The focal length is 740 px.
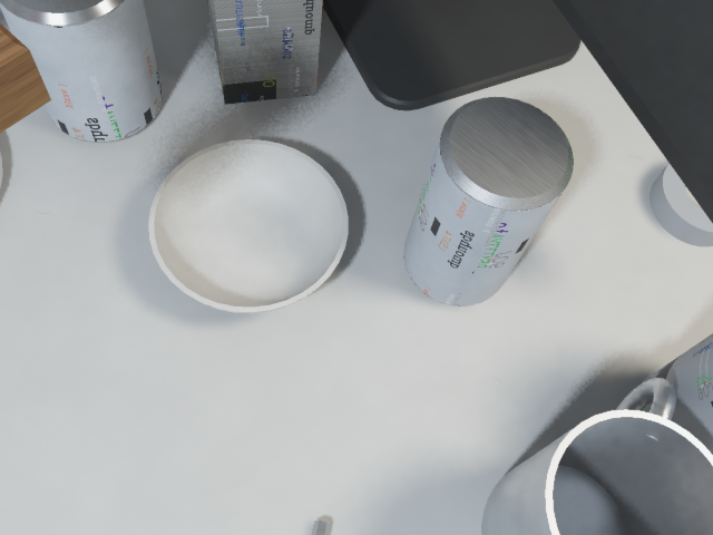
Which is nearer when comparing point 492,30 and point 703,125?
point 703,125

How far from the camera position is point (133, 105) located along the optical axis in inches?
17.84

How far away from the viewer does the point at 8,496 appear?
1.236ft

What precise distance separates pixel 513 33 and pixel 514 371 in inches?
10.03

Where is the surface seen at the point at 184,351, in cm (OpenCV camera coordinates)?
(-9.7, 4.8, 41.9)

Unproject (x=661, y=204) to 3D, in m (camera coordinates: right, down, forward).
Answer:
(0.200, -0.041, 0.482)

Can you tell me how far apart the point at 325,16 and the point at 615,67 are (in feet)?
0.76

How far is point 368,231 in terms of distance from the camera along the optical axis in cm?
46.5

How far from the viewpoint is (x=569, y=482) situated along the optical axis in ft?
1.32

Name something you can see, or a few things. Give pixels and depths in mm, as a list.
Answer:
- can (485, 197): 341 mm
- bowl (248, 225): 454 mm
- mug (618, 478): 384 mm

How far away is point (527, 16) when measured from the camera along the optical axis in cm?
54.7

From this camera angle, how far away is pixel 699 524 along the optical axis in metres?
0.33

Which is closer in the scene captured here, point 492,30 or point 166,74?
point 166,74

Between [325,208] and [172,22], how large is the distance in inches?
7.57

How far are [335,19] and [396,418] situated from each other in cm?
28.8

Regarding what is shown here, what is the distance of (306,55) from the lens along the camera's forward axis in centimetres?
46.9

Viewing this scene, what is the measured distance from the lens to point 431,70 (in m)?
0.51

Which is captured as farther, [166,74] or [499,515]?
[166,74]
